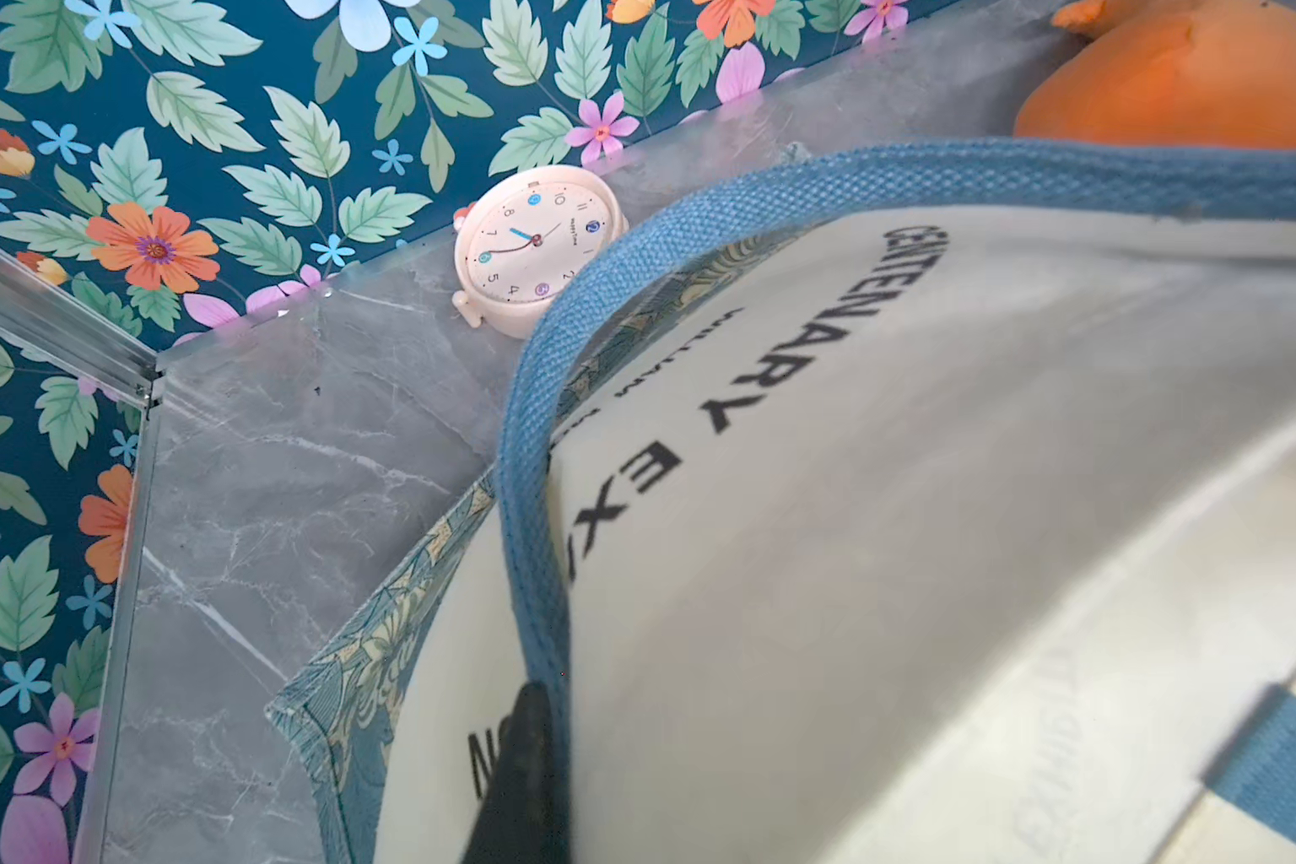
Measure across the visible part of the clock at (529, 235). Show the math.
Physical span ≈ 13.7 cm
Endpoints: (459, 311), (588, 172)
Span in pixels = √((588 − 459)² + (311 − 172)²) = 190 px
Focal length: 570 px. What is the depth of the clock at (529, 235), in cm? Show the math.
Depth = focal length × physical span ÷ span in pixels = 570 × 13.7 ÷ 190 = 41.1 cm
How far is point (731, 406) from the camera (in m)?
0.09
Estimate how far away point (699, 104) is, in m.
0.48
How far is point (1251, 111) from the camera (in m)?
0.26
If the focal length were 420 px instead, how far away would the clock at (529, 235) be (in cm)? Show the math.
Depth = focal length × physical span ÷ span in pixels = 420 × 13.7 ÷ 190 = 30.3 cm
